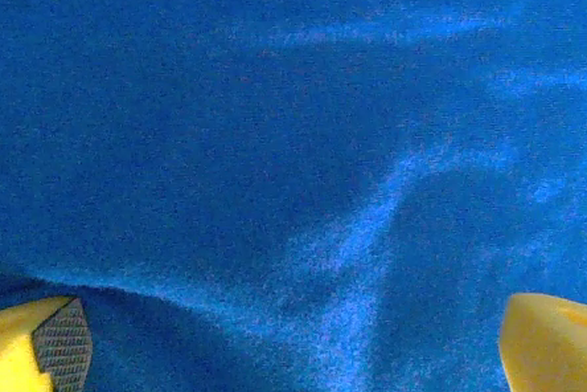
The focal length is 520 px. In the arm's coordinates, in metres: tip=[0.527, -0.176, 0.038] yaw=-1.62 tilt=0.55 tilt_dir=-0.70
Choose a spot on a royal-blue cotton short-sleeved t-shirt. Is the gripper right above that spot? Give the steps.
Royal-blue cotton short-sleeved t-shirt: pixel (295, 141)
Spot straight below the gripper: (277, 305)
Offset right in the picture ≈ 0.003 m
Offset up in the picture ≈ 0.031 m
Picture right, in the arm's axes = (cos(yaw), sin(yaw)) = (cos(-1.62), sin(-1.62)) = (-0.049, -0.999)
Picture up, in the arm's axes = (-sin(yaw), cos(yaw)) = (0.999, -0.049)
Move = offset right · picture right + offset up · picture up = 0.003 · (-0.049, -0.999) + 0.031 · (0.999, -0.049) = (0.031, -0.005) m
Target = tip + move = (0.527, -0.176) + (0.031, -0.005) = (0.558, -0.181) m
Distance to move = √(0.031² + (-0.005)²) = 0.031 m
Lined up (within 0.02 m)? 0.031 ≥ 0.02, so no
